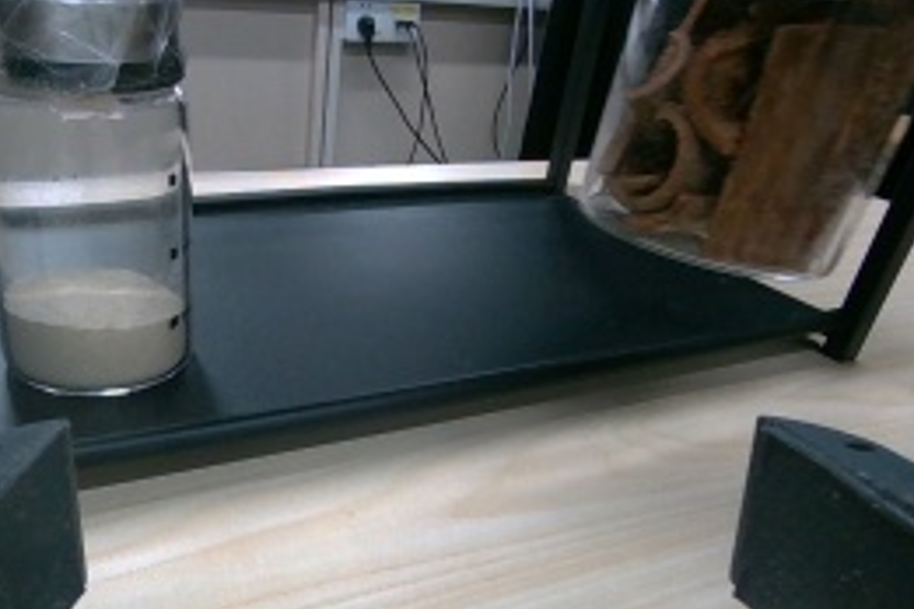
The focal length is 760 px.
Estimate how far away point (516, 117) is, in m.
1.790
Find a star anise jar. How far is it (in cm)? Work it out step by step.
Location: (772, 61)
Edges: (620, 57), (895, 138)
Size in the image = √((895 - 620)² + (138 - 57)²) = 287 px
Physical size ≈ 6.1 cm
Distance from the camera = focal length · physical size / size in the image = 760 · 6.1 / 287 = 16.2 cm
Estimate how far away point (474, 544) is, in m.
0.199
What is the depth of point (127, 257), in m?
0.207
